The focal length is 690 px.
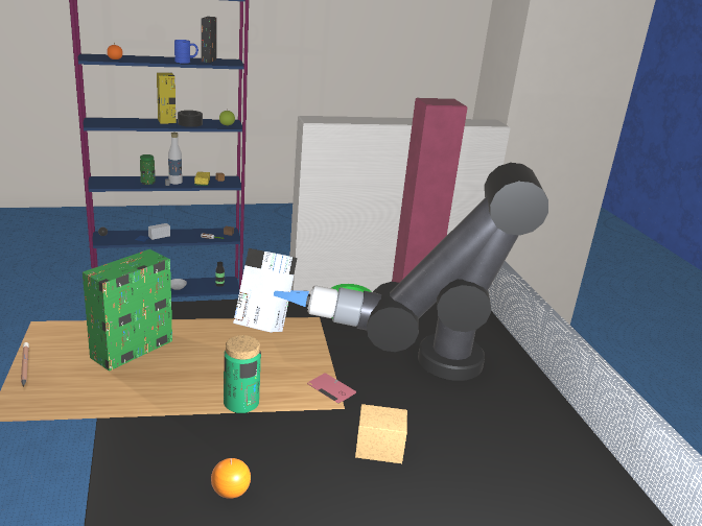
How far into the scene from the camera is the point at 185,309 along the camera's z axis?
5.168ft

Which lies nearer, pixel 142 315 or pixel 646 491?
pixel 646 491

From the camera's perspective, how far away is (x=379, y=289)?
146.1 cm

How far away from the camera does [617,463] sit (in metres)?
1.234

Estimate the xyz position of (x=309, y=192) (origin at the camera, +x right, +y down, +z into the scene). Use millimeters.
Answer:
(-158, -268, 2626)

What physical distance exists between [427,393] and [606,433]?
33.2cm

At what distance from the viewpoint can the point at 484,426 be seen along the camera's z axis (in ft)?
4.244

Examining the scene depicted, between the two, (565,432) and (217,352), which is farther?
(217,352)

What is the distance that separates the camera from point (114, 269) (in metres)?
1.304

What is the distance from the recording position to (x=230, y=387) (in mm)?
1231

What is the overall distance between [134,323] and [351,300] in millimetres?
433

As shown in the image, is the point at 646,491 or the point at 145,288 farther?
the point at 145,288

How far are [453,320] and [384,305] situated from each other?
139mm

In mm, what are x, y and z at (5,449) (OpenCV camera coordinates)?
(-1172, 632, 2315)

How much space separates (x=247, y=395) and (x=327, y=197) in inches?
59.14

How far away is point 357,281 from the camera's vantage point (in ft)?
9.361

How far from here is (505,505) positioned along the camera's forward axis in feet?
3.662

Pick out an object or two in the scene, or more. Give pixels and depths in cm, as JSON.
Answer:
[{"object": "box", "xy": [262, 288], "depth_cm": 140.3}, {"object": "jar", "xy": [241, 374], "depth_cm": 121.4}]
